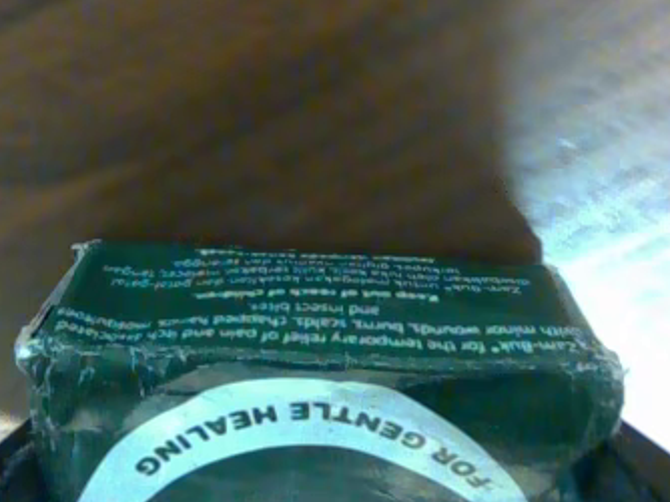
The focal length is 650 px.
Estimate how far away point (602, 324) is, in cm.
9.2
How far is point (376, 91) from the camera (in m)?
0.08
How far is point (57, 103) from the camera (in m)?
0.08
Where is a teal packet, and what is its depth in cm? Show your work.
Pixel: (313, 410)
Opposite edges: (33, 405), (620, 405)
Size in pixels = 620 − 33 = 587 px
Actual size ≈ 6.0 cm
Depth = focal length × actual size / size in pixels = 650 × 6.0 / 587 = 6.6 cm
